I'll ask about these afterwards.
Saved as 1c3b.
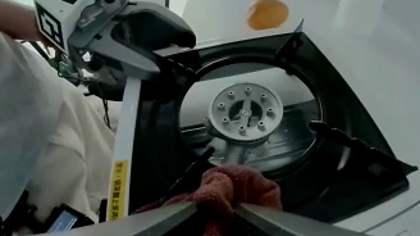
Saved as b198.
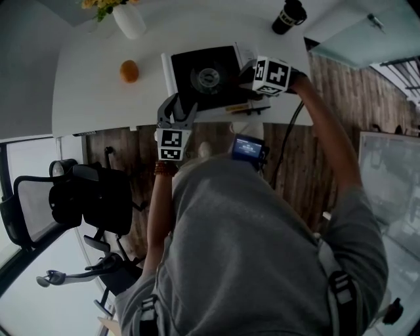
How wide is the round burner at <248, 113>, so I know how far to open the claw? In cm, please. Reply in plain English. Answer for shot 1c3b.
Around 6.7 cm across.
